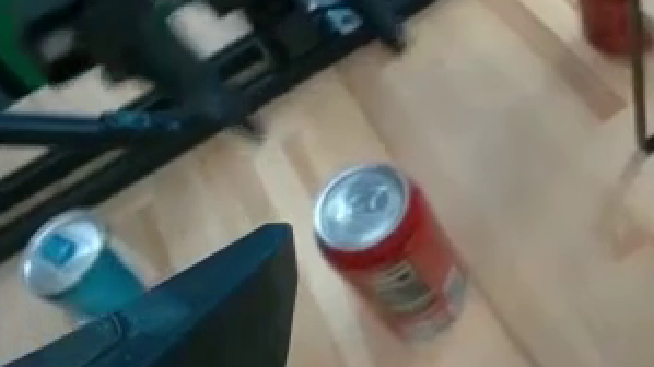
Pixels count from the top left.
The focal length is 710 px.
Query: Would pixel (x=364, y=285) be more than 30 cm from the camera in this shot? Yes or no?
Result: Yes.
